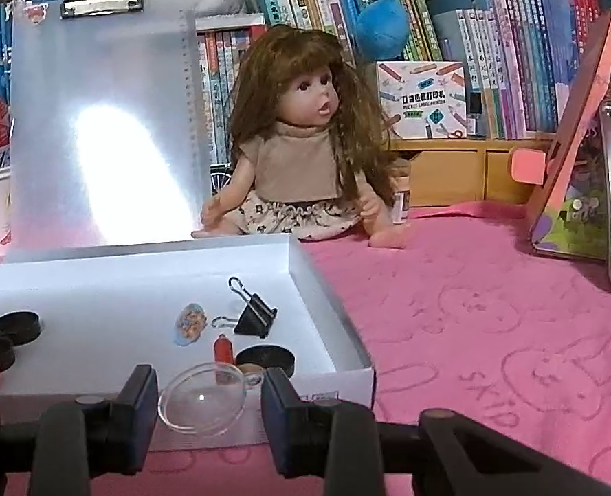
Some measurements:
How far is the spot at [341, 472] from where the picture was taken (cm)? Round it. About 7 cm
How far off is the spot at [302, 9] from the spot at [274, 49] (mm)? About 179 mm
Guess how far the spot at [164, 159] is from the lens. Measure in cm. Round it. About 54 cm
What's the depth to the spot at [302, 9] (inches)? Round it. About 24 in
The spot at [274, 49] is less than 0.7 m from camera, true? Yes
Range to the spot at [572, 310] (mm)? About 359 mm
